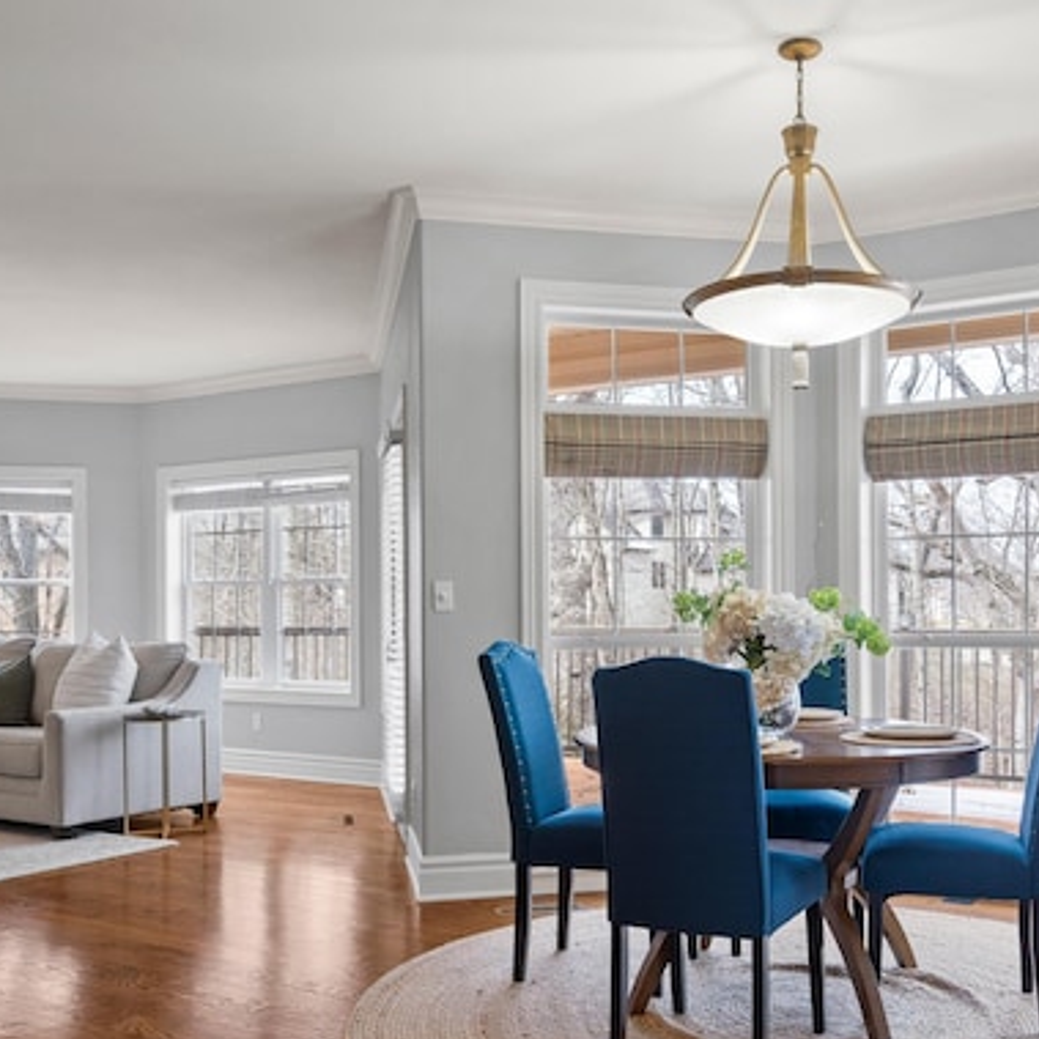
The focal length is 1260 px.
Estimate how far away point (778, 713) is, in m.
3.326
